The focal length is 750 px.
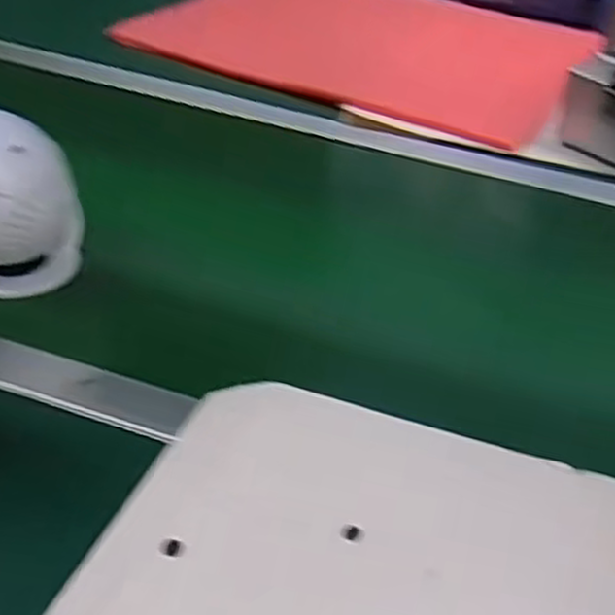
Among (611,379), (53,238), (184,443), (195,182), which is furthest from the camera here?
(195,182)

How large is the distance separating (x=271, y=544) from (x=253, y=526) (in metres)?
0.02

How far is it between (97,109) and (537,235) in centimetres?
64.1

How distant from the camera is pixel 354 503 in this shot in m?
0.44

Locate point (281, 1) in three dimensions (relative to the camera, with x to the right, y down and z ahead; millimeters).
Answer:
(-25, -401, 1106)

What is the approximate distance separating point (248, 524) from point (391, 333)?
2.682 feet

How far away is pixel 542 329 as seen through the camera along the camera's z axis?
3.719 ft

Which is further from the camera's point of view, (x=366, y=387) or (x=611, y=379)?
(x=366, y=387)

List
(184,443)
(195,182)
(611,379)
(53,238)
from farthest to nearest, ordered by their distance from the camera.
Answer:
(195,182), (611,379), (53,238), (184,443)

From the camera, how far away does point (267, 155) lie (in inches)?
47.02

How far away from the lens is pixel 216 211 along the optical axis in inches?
46.50

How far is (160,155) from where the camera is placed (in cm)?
113.0

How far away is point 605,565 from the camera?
401 mm

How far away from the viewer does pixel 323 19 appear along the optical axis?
42.30 inches

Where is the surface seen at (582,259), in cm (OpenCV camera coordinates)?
(41.8, -6.8, 110.9)

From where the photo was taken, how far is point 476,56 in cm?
100.3

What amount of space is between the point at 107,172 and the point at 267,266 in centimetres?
26.4

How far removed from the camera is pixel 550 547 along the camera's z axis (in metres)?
0.41

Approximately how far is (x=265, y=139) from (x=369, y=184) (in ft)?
0.56

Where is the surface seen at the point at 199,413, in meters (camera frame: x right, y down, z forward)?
(-0.068, 0.073, 0.500)

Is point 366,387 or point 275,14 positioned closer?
point 275,14

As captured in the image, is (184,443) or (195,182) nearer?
(184,443)

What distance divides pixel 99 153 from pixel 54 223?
1.563 feet
